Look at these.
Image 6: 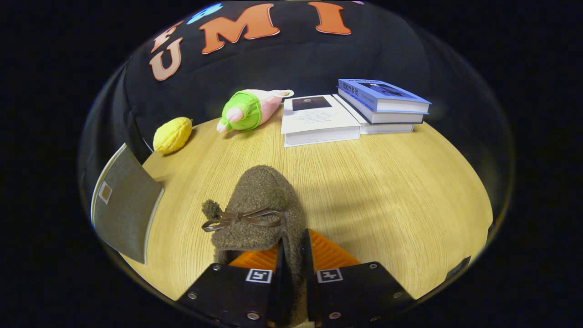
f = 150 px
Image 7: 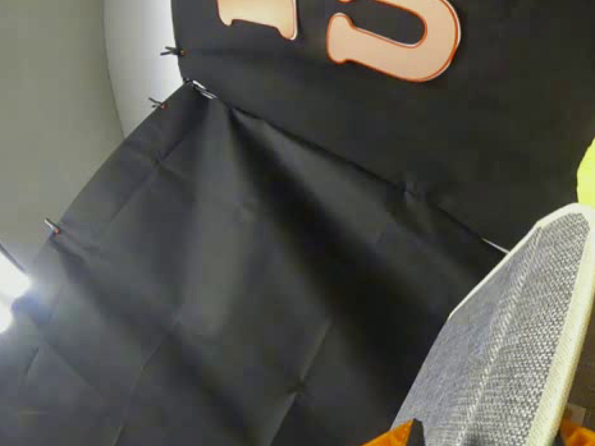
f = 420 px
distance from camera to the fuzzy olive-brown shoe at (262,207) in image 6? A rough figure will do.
Estimated at 13 centimeters.

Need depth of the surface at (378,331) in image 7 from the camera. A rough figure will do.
Approximately 92 centimeters.

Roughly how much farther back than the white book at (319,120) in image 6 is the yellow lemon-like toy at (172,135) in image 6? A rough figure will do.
Roughly 6 centimeters.

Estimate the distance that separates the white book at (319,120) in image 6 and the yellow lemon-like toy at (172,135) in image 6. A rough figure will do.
Somewhere around 47 centimeters.

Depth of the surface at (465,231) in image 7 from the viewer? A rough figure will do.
100 centimeters from the camera.

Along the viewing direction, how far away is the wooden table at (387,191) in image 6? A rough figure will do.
Depth: 19 centimeters.

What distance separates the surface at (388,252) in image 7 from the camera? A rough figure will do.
101 centimeters or so.

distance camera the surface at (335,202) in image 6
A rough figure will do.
Roughly 20 centimeters from the viewpoint.

